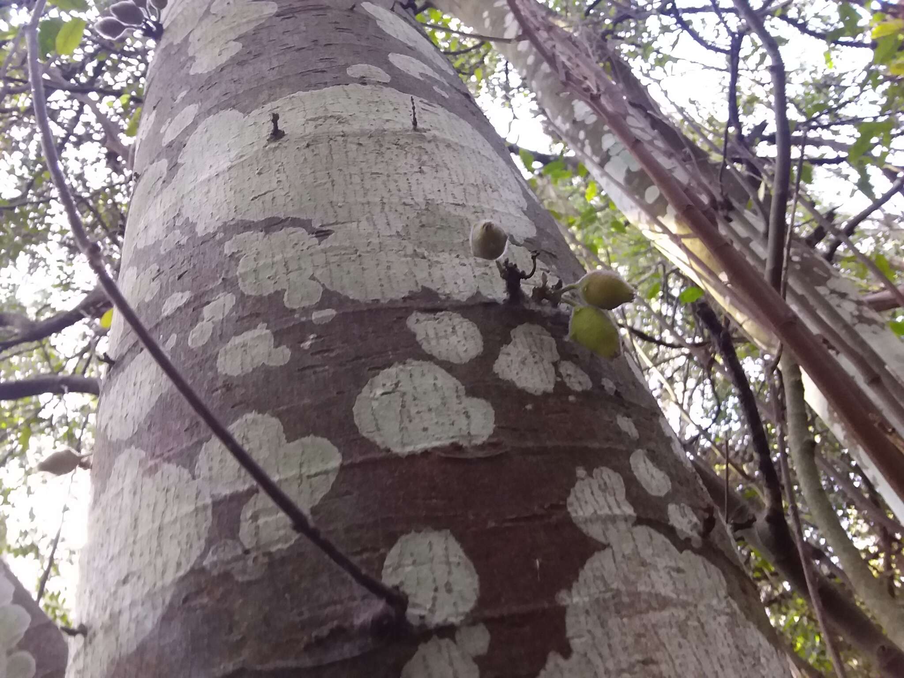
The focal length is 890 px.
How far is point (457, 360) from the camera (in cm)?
41.7
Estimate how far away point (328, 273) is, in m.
0.45
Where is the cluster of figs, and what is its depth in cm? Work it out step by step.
Pixel: (587, 291)
Edges: (475, 226), (617, 327)
Span in the image = sqrt((617 - 475)^2 + (327 - 226)^2) = 174 px
Physical span: about 8.7 cm
Distance from the camera = focal length * physical span / span in the image = 890 * 8.7 / 174 = 44.5 cm
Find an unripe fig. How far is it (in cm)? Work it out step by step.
Pixel: (605, 289)
Edges: (578, 284), (633, 295)
Span in the image = sqrt((633 - 578)^2 + (295 - 284)^2) = 56 px
Physical span: about 2.9 cm
Distance from the camera = focal length * physical span / span in the image = 890 * 2.9 / 56 = 46.1 cm
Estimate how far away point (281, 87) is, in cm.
58.1
